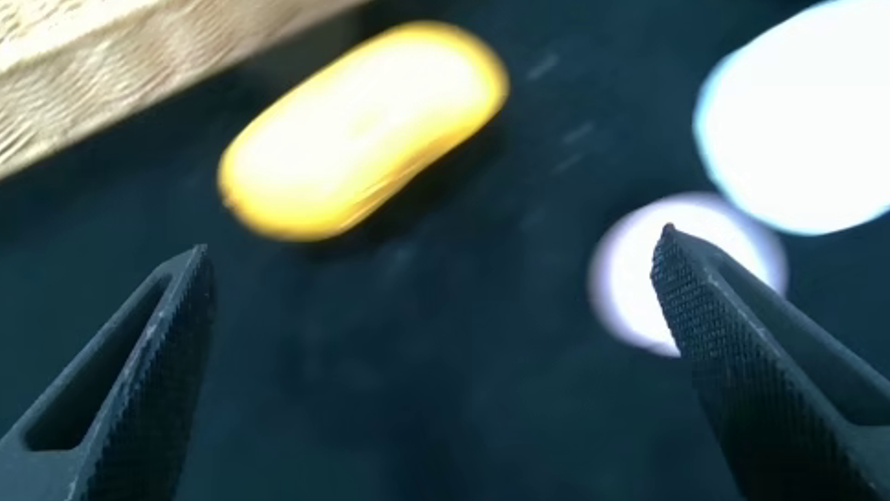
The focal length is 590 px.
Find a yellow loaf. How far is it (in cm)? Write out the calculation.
Position in the image: (338, 144)
Edges: (318, 74), (403, 184)
Span in pixels = √((403 − 318)² + (184 − 74)²) = 139 px
Actual span ≈ 5.5 cm
Depth = focal length × actual span / span in pixels = 590 × 5.5 / 139 = 23.3 cm
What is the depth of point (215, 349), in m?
0.256
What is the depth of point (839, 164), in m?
0.264
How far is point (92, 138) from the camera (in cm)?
26.6
